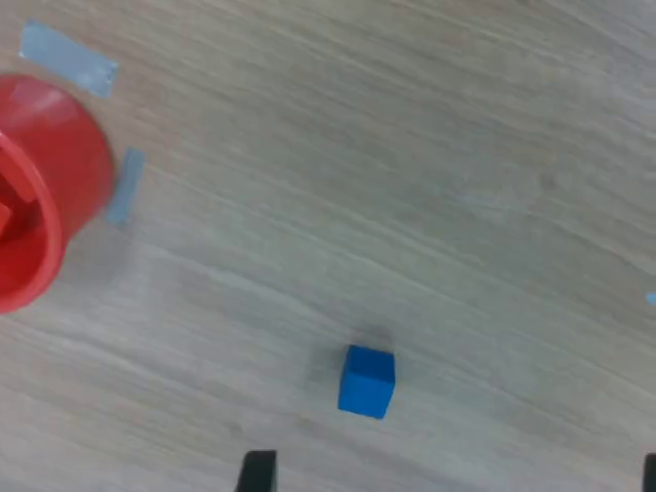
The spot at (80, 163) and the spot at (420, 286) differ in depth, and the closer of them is the spot at (80, 163).
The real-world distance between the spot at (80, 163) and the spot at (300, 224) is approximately 10.5 centimetres.
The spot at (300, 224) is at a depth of 31.4 centimetres.
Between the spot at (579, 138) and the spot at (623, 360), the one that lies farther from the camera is the spot at (623, 360).
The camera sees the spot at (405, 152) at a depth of 29.2 centimetres.
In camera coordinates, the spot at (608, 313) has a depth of 32.2 centimetres.
